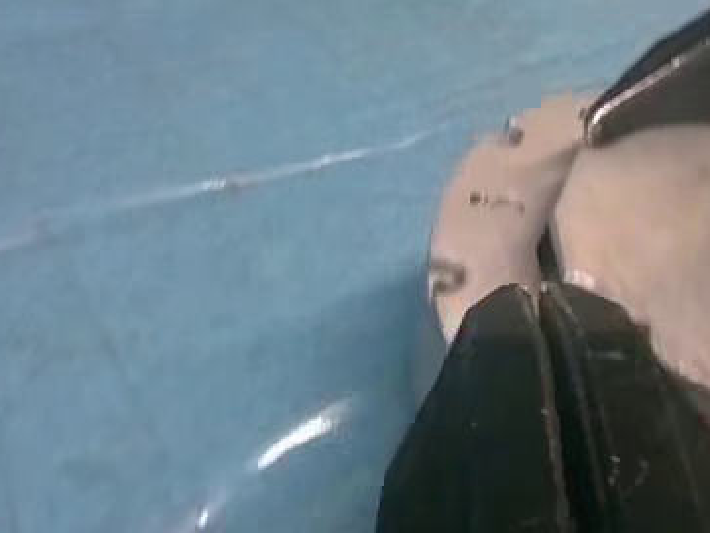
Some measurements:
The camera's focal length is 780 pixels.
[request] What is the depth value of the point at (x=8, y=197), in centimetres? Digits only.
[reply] 15.6
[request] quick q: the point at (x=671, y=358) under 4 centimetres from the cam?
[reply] No
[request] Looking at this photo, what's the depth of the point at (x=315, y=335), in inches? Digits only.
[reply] 5.4
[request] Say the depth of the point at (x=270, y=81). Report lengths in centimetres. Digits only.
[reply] 18.8
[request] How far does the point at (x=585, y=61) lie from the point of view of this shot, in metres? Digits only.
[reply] 0.201
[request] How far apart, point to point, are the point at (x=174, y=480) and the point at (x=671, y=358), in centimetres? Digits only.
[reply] 7.3
